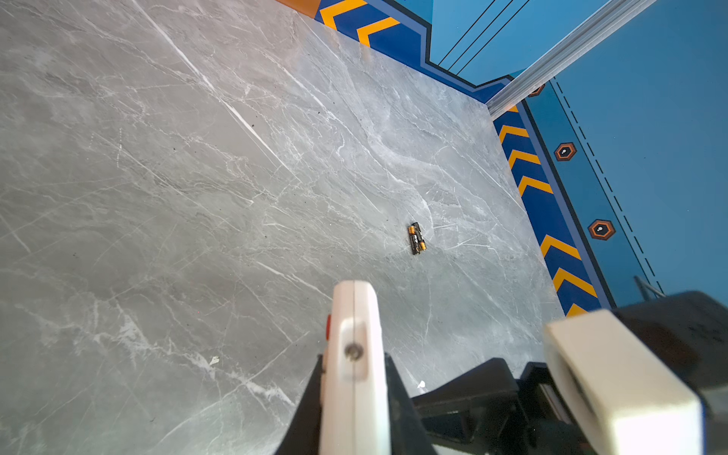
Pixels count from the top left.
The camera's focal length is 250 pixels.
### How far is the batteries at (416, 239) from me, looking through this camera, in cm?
About 40.2 centimetres.

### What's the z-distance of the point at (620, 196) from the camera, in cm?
About 56.1 centimetres.

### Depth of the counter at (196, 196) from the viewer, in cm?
About 26.6 centimetres.

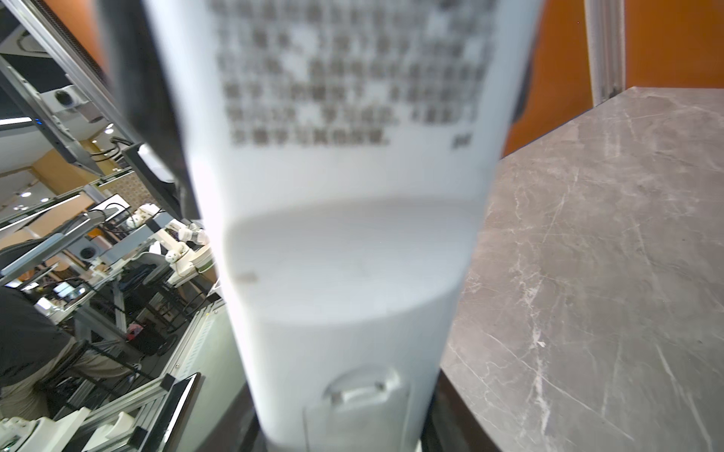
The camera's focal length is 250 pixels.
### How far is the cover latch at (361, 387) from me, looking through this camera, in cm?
About 5.8 centimetres.

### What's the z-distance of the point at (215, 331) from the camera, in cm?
About 67.9 centimetres.

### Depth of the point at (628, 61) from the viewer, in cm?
About 57.2 centimetres.

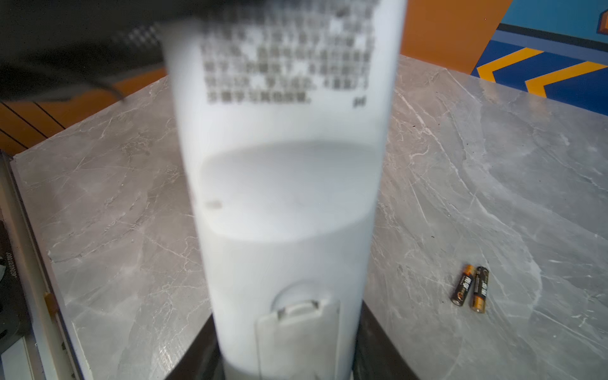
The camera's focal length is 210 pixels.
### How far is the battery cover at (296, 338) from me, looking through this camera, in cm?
About 5.9 centimetres.

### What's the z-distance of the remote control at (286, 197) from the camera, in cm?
About 4.9 centimetres.

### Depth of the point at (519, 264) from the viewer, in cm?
About 23.4 centimetres.

